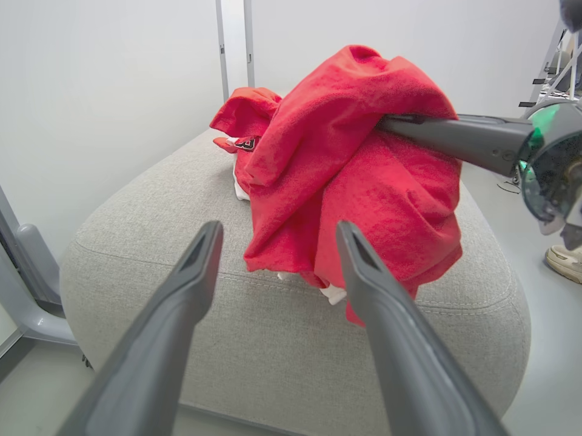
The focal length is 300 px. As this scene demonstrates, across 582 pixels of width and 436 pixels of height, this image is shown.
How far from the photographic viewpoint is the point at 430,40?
112.5 centimetres

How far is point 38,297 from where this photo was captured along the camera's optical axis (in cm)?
56.9

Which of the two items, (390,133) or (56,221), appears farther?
(56,221)

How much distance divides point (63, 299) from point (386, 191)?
0.414 metres

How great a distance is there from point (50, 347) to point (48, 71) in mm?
549

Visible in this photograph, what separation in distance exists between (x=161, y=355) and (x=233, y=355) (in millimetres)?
274

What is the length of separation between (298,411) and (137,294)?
219 mm

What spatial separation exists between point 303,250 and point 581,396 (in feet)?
2.081

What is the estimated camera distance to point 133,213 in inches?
14.34

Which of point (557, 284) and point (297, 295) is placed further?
point (557, 284)

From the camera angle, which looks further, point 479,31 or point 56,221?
point 479,31

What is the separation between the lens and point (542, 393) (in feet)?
1.640

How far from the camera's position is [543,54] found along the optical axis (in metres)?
1.047

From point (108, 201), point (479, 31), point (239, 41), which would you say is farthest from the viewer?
point (239, 41)

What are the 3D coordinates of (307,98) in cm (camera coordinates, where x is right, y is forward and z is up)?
(0.9, 15.9, 6.5)

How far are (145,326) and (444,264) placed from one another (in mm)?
157

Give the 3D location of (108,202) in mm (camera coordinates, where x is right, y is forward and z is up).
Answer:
(-255, 407, 22)

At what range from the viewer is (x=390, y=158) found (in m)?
0.164

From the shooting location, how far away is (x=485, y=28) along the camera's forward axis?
1057 millimetres

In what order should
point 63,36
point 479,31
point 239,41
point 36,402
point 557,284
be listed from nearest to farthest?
point 36,402
point 63,36
point 557,284
point 479,31
point 239,41

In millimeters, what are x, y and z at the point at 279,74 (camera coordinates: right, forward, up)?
(-54, 1379, 681)

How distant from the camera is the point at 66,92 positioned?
579mm

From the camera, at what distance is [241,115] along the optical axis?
0.340 m
